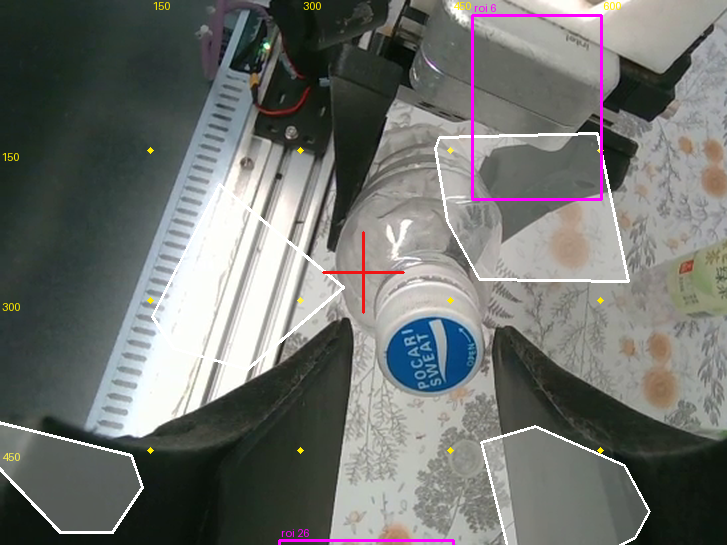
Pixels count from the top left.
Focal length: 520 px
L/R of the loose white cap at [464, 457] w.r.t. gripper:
right
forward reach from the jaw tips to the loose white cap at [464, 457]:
9.6 centimetres
